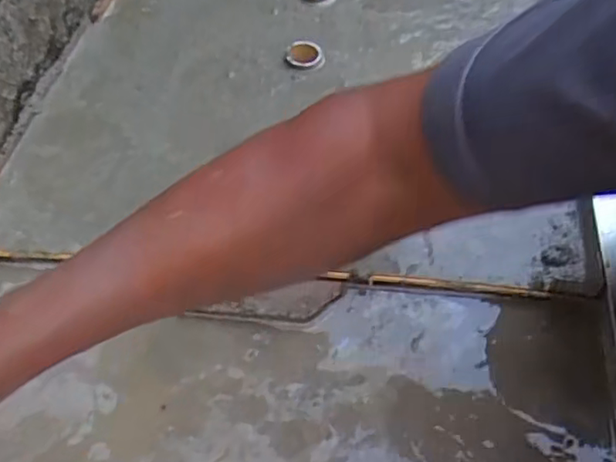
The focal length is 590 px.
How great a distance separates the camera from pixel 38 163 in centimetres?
62.4

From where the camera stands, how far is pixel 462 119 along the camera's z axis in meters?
0.26

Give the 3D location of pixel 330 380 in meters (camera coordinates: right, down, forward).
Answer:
(0.017, 0.116, 0.452)

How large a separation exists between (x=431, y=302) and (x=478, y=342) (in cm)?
4.9

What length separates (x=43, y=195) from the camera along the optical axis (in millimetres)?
598

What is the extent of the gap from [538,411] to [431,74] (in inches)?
10.70

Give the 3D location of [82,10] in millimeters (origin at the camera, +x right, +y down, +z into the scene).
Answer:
(-289, -283, 761)

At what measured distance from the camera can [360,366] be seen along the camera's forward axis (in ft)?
1.50

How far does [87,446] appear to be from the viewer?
1.425 feet

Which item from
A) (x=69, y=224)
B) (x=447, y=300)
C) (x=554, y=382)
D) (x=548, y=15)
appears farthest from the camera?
(x=69, y=224)

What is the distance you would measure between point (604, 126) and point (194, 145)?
470 millimetres

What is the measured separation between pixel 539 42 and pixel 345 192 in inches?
4.41

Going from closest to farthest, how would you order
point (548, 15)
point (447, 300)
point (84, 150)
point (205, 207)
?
point (548, 15) → point (205, 207) → point (447, 300) → point (84, 150)

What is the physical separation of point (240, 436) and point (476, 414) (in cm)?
17.4

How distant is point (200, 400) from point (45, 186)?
0.30 metres

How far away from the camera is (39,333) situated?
307 mm

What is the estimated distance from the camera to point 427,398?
1.435 ft

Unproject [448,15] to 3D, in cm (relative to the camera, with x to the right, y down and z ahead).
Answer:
(17.5, -26.9, 73.9)

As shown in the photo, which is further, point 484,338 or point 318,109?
point 484,338

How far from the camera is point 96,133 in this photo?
2.140 ft

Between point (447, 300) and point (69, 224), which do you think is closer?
point (447, 300)

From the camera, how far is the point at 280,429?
433 mm

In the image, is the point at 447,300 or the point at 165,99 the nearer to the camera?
the point at 447,300
